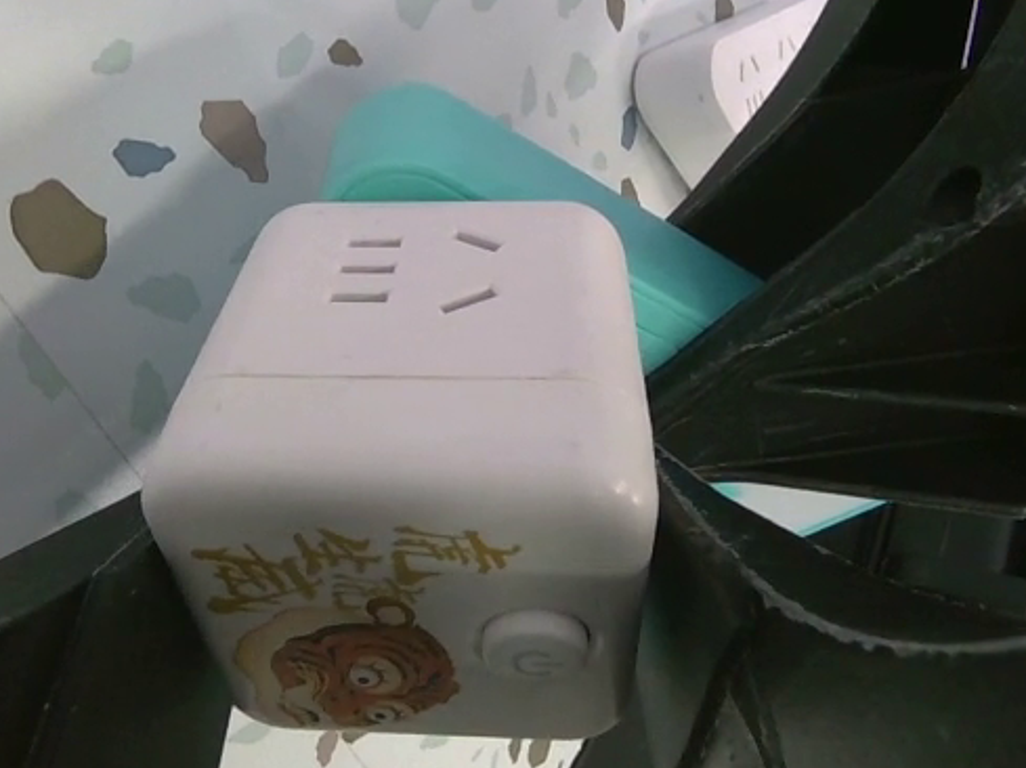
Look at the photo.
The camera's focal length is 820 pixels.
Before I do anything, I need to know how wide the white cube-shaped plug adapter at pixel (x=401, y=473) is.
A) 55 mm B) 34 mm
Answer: A) 55 mm
